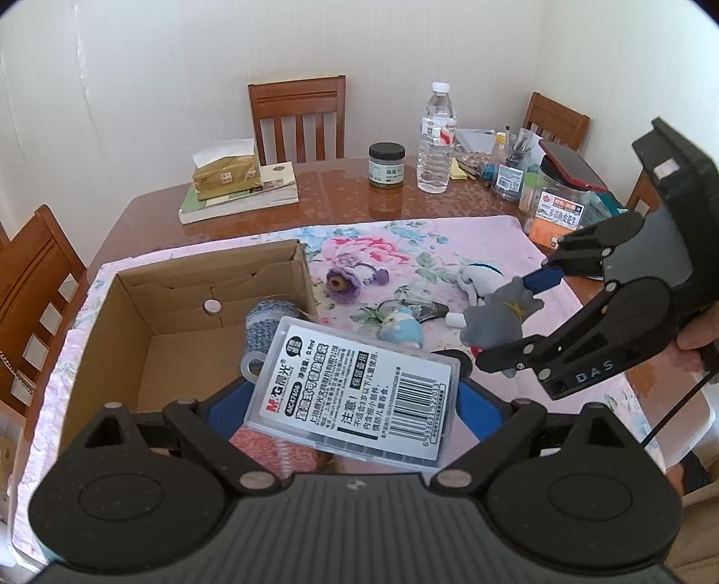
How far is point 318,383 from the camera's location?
135 mm

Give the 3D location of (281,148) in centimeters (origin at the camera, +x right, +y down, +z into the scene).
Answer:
(-30.0, -63.5, 125.9)

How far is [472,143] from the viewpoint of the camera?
1.14 meters

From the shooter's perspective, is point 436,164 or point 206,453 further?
point 436,164

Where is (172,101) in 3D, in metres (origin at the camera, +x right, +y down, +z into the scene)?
(-0.749, -0.825, 1.041)

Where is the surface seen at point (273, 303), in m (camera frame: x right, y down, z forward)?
(-0.088, 0.000, 0.357)

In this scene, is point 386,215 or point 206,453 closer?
point 206,453

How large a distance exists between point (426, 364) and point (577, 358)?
8.8cm

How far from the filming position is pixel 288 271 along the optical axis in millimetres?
354

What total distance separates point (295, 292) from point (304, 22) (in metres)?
1.22

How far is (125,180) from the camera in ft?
3.98

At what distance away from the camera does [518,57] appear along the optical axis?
1.10 metres

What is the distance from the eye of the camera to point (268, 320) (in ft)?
1.11

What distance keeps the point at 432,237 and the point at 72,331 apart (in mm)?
590

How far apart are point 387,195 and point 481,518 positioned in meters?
0.62

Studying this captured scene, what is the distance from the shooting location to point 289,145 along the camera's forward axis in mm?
1266

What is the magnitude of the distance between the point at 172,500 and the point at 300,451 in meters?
0.22

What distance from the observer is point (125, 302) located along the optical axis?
0.31 metres

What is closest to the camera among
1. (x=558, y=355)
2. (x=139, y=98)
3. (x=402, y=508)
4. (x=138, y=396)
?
(x=402, y=508)

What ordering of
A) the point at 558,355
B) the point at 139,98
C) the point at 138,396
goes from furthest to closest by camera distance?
the point at 139,98
the point at 138,396
the point at 558,355

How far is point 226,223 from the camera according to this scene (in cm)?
56.1

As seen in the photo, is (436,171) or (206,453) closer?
(206,453)

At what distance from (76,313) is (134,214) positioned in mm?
307
